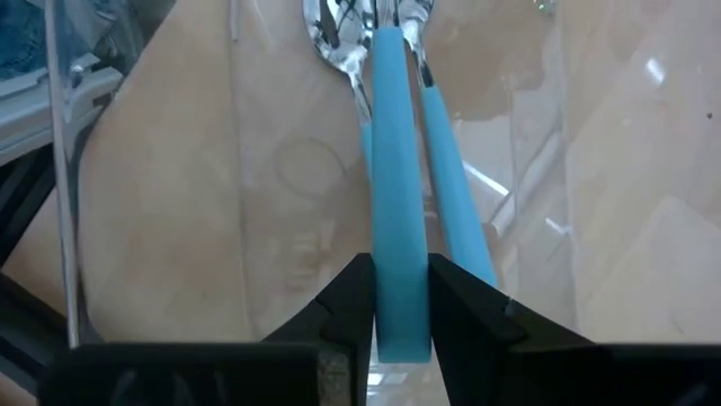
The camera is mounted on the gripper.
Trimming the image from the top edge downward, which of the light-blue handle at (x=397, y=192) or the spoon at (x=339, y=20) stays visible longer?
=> the light-blue handle
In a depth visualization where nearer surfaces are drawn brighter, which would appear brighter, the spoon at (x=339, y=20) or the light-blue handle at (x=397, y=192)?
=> the light-blue handle
